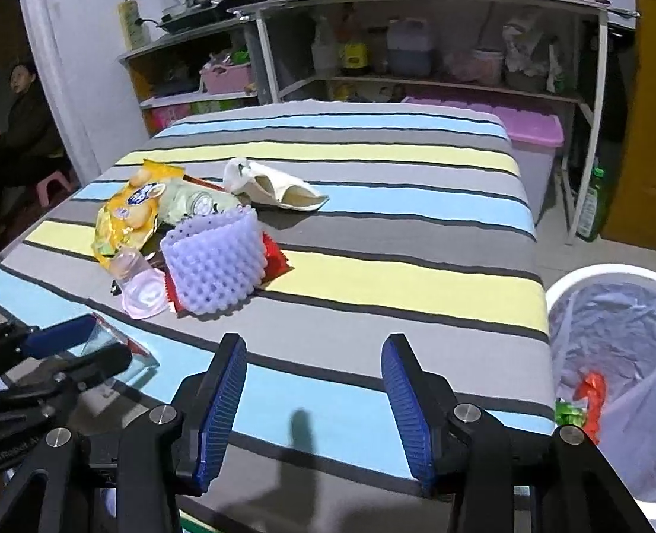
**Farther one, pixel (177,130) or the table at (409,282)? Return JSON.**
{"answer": "pixel (177,130)"}

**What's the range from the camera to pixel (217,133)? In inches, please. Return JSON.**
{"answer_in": 20.6}

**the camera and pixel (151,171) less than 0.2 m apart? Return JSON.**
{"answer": false}

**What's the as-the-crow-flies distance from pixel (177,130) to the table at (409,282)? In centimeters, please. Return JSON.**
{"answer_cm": 53.6}

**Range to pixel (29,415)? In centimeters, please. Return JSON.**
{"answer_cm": 11.1}

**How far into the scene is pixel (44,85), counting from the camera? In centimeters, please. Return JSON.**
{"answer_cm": 104.7}

